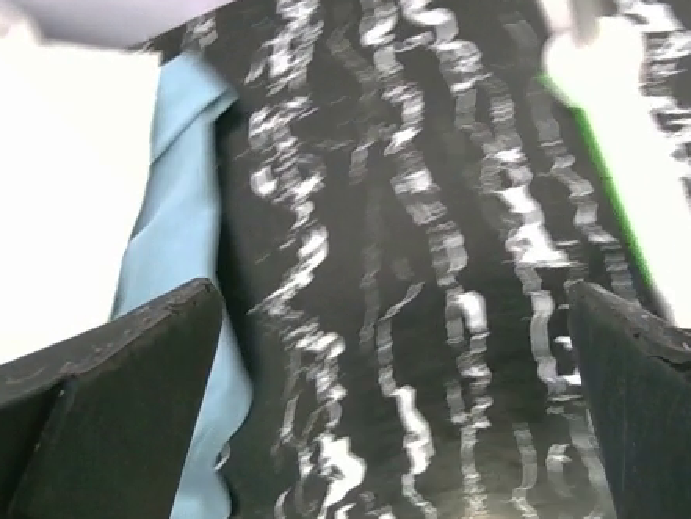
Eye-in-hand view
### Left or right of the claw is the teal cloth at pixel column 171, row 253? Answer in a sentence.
Measured against the claw, the teal cloth at pixel column 171, row 253 lies left.

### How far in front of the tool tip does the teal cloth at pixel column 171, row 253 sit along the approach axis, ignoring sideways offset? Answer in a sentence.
The approach depth from the fingertips to the teal cloth at pixel column 171, row 253 is about 18.4 centimetres.

